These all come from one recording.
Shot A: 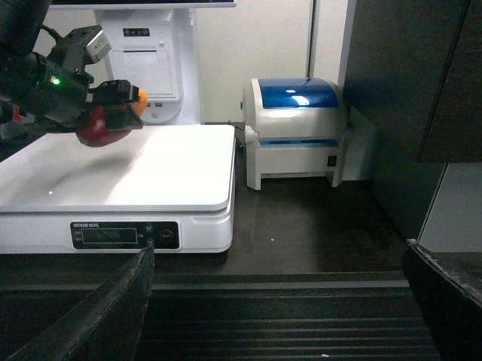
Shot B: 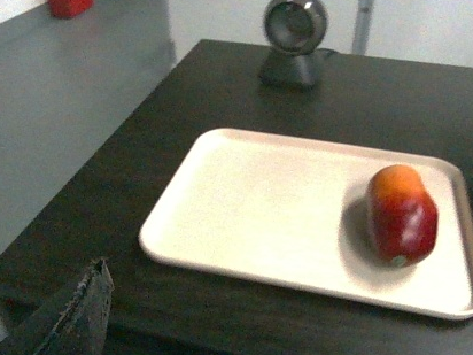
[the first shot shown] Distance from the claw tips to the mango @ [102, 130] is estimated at 32.5cm.
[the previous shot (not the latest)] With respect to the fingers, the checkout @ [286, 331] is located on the right.
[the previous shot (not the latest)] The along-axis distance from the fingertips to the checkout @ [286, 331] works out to 18.8cm.
